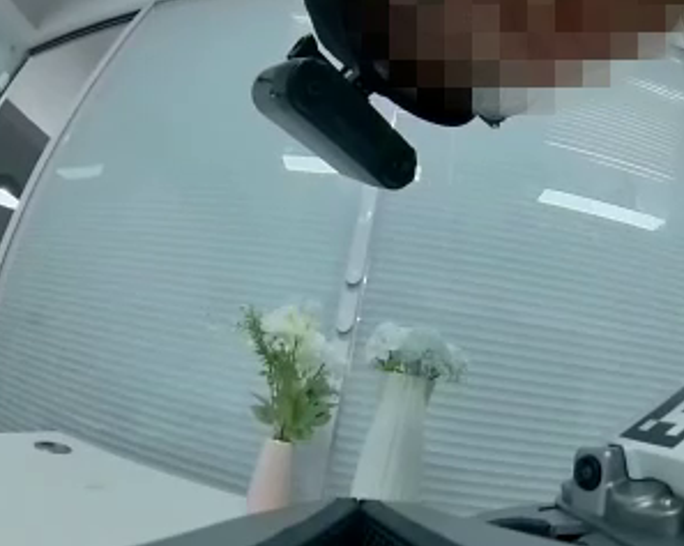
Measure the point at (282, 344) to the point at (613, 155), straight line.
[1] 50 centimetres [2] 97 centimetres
2

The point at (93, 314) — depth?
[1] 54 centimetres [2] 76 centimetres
2

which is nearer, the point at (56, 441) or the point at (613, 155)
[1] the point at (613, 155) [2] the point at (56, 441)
2

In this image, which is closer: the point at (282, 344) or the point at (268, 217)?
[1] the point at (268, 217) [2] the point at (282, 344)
2

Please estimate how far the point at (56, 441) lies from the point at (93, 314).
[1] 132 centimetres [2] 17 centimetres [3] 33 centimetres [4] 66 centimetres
3

